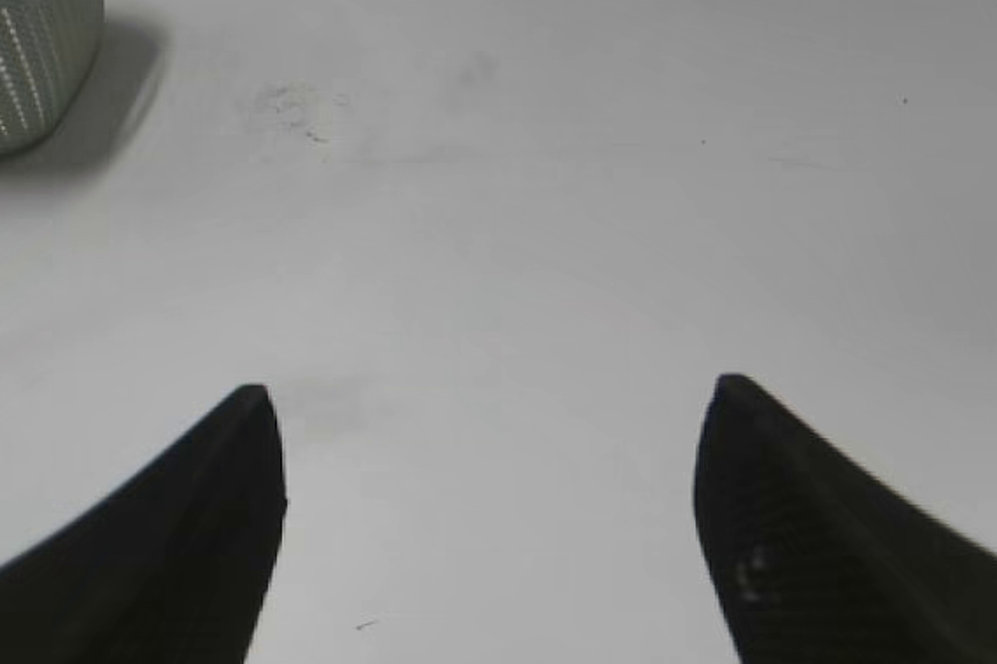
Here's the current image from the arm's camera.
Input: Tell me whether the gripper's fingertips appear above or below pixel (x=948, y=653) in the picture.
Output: above
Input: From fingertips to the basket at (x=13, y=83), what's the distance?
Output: approx 0.362 m
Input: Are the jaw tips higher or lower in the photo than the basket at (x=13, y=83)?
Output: lower
